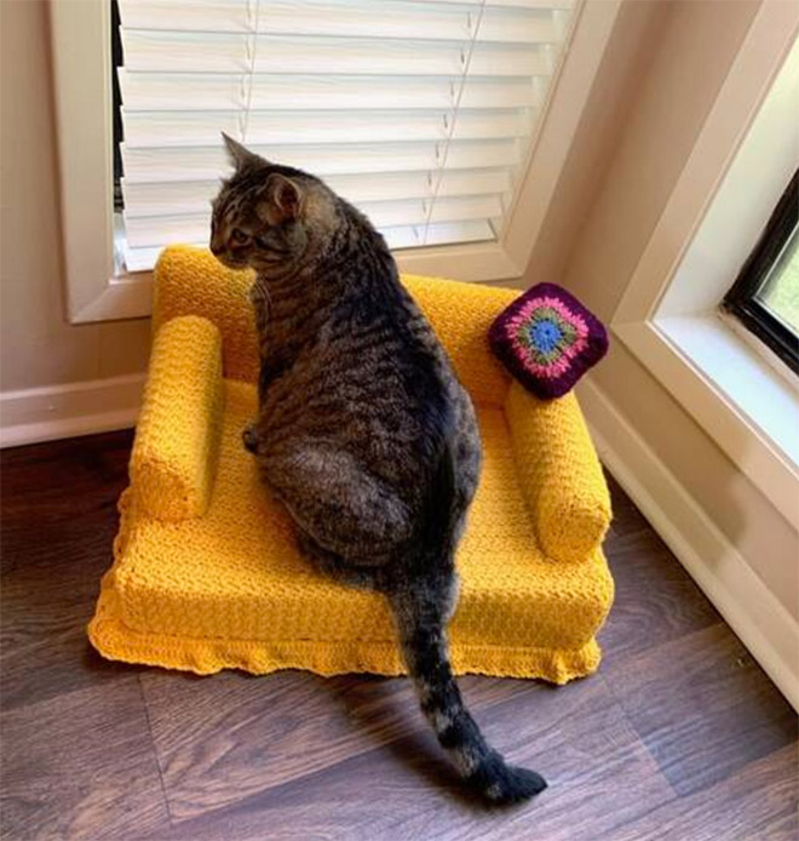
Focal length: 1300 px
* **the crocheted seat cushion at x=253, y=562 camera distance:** 137.0 centimetres.
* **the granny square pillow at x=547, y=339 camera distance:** 149.6 centimetres.
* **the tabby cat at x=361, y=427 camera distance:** 133.7 centimetres.
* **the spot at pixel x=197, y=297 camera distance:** 147.3 centimetres.
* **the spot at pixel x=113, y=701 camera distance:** 137.3 centimetres.
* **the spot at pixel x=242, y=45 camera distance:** 138.7 centimetres.
